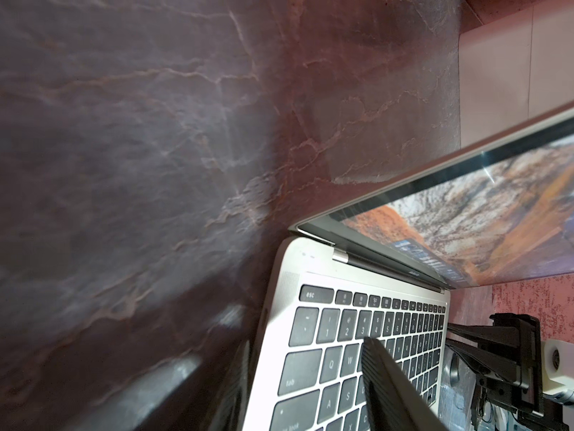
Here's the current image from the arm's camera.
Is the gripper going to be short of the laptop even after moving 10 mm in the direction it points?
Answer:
yes
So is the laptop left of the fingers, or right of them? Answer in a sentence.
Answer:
Horizontally, the laptop is offset from the gripper to the right.
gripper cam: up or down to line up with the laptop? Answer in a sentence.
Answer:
Aiming the end effector at the laptop requires, in the camera image, a move up.
